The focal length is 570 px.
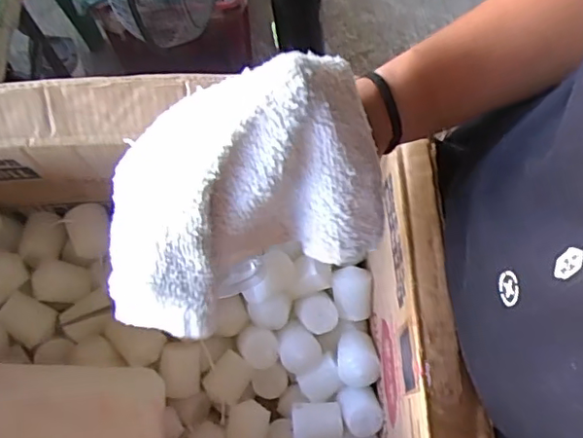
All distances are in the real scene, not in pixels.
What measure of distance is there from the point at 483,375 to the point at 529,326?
0.266 ft

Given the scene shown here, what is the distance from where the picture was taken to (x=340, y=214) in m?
0.300

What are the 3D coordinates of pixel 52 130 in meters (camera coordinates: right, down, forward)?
(-0.171, -0.063, 0.410)

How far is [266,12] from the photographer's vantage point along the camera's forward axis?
1.599m

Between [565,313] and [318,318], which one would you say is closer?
[565,313]

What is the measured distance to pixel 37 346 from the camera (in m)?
0.511

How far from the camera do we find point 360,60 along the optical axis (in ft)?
5.704

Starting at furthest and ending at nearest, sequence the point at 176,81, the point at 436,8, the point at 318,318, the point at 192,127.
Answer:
the point at 436,8
the point at 318,318
the point at 176,81
the point at 192,127

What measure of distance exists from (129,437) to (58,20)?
1548 millimetres

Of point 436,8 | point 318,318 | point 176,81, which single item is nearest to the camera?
point 176,81

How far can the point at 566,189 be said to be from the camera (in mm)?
253

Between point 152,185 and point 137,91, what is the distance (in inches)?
5.15

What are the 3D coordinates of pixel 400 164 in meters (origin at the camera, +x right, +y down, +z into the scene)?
(0.078, -0.038, 0.407)

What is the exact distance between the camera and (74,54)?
4.383 feet

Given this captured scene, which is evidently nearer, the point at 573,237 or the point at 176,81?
the point at 573,237

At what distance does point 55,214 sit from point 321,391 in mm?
304

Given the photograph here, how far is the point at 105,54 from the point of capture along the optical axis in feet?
5.794

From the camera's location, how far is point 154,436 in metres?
0.471

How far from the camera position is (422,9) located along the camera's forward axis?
5.696 feet

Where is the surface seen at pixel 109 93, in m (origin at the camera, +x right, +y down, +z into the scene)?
(-0.128, -0.088, 0.401)

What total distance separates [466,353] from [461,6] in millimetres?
1554

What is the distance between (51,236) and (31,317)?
0.076 m

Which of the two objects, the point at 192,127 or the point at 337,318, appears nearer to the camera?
the point at 192,127
